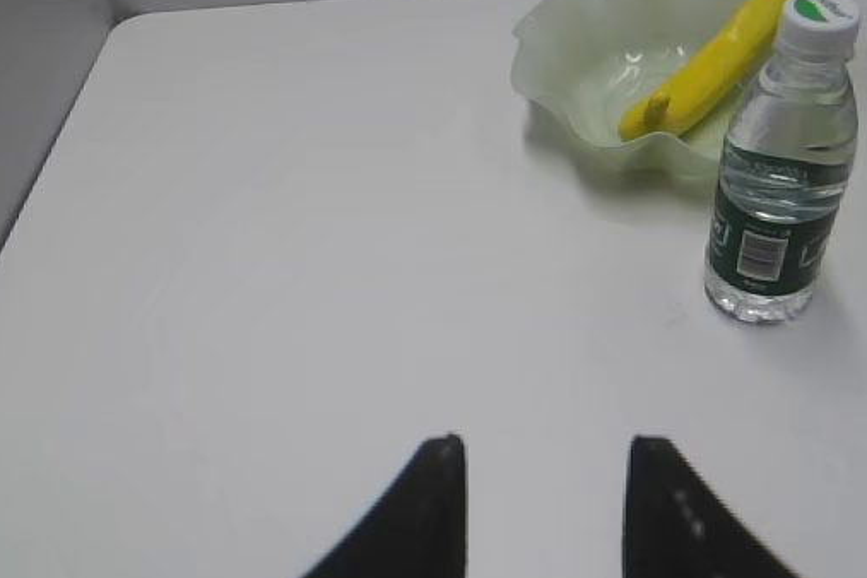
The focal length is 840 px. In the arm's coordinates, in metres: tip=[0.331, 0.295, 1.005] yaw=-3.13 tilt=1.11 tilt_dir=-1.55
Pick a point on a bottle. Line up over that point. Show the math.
Bottle: at (789, 149)
Where the gripper would land: below the picture
Offset right in the picture ≈ 0.108 m
Offset up in the picture ≈ 0.228 m
Picture right, in the arm's axes = (cos(yaw), sin(yaw)) = (cos(-3.13), sin(-3.13)) = (-1.000, -0.012)
Picture up, in the arm's axes = (-sin(yaw), cos(yaw)) = (0.012, -1.000)
Move = offset right · picture right + offset up · picture up = 0.108 · (-1.000, -0.012) + 0.228 · (0.012, -1.000) = (-0.105, -0.229) m
Target = tip + move = (0.331, 0.295) + (-0.105, -0.229) = (0.226, 0.066) m
Length of the move = √((-0.105)² + (-0.229)²) = 0.252 m
Lined up before the move (within 0.02 m)? 0.252 ≥ 0.02, so no
